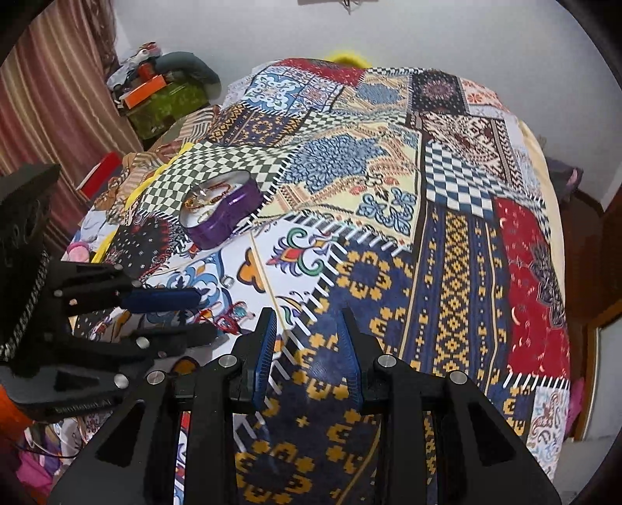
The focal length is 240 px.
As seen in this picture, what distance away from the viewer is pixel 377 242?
0.610 ft

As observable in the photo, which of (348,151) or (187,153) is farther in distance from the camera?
(187,153)

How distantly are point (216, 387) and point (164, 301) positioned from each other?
104mm

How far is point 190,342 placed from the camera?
4.91 inches

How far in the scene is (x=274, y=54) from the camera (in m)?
1.022

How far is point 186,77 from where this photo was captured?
3.639 feet

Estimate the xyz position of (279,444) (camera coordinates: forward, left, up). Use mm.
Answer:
(95, 12, -96)

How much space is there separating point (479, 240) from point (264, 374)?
0.215 m

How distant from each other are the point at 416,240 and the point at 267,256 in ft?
0.414

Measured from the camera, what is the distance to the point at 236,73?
118.8cm

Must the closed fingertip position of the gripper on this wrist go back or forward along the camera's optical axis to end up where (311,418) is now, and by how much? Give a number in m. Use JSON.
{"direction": "back", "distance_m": 0.022}

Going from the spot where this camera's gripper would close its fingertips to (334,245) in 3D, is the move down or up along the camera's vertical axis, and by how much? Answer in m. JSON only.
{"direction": "up", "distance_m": 0.046}

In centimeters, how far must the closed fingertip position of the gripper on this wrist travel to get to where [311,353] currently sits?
2.1

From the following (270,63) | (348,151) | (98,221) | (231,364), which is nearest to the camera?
(231,364)

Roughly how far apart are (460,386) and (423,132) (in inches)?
14.50

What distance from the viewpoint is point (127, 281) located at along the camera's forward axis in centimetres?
13.4

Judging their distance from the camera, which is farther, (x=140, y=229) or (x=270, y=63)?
(x=270, y=63)

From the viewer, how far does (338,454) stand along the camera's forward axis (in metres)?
0.088

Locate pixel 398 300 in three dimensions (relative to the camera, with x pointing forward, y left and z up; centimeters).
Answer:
(15.9, -6.7, -3.0)

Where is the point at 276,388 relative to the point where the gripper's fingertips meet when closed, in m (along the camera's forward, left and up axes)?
(-0.007, 0.016, -0.038)

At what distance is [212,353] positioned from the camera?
14.1cm

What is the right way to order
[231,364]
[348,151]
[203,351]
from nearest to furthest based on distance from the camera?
[231,364]
[203,351]
[348,151]

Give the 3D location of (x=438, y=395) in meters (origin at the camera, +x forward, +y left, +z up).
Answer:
(0.060, -0.044, -0.045)

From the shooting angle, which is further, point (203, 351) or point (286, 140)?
point (286, 140)

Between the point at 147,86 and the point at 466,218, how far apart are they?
5.380 feet

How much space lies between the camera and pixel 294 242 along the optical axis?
193 millimetres

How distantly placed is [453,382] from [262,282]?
0.142 meters
